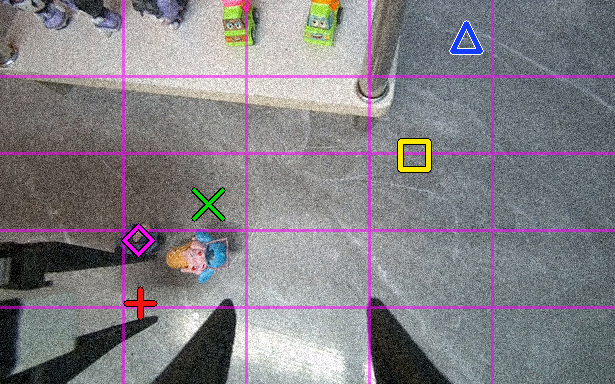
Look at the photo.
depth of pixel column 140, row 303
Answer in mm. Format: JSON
{"estimate_mm": 267}

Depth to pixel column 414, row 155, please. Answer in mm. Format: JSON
{"estimate_mm": 261}

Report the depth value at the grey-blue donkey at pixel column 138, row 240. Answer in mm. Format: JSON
{"estimate_mm": 253}

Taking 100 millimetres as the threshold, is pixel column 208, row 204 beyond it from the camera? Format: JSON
{"estimate": true}

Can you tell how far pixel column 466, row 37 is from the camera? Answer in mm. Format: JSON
{"estimate_mm": 277}

